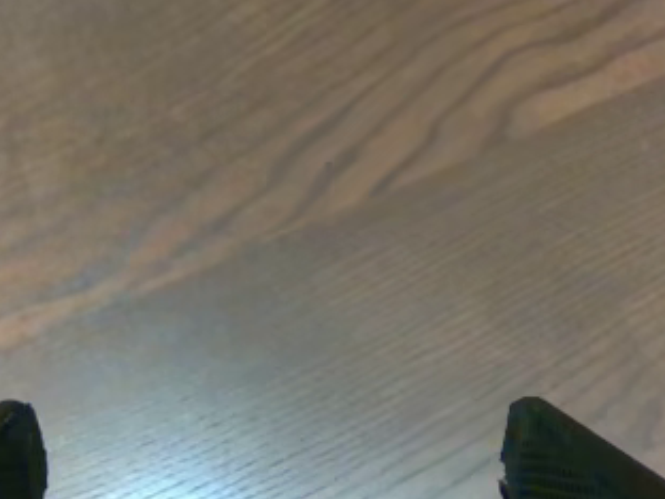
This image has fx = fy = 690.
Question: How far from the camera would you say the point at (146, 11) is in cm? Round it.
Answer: 36 cm

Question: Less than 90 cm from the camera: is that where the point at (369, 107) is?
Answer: yes

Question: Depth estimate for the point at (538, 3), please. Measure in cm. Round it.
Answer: 38 cm

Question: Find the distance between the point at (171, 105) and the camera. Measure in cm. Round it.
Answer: 37 cm

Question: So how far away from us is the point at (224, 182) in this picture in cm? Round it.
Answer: 37 cm

